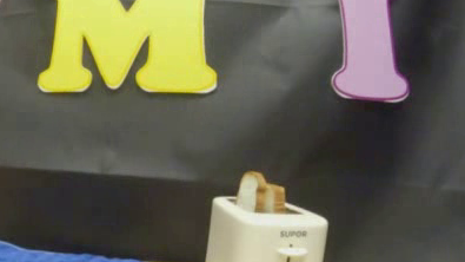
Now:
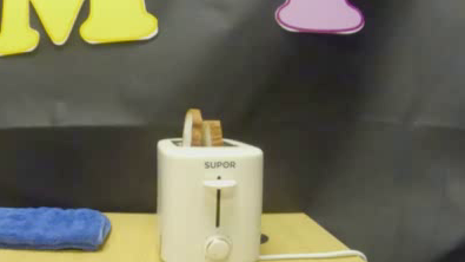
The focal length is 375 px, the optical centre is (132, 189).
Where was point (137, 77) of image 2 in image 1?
[191, 130]
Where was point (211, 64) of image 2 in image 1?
[266, 124]
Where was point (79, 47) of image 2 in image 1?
[133, 93]
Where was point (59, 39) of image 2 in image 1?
[113, 82]
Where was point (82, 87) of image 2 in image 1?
[134, 135]
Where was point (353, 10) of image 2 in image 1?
[401, 78]
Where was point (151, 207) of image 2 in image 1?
[197, 259]
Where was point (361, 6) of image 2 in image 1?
[408, 75]
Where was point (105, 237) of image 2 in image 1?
out of view
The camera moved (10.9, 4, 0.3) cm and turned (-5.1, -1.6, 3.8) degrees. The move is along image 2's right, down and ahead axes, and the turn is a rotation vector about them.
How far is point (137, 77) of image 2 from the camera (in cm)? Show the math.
Same point in image 1: (191, 130)
Lens distortion: too large to triangulate
Depth by eye: about 63.8 cm
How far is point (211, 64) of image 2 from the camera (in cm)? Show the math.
Same point in image 1: (266, 124)
Lens distortion: too large to triangulate
Depth by eye: about 59.5 cm
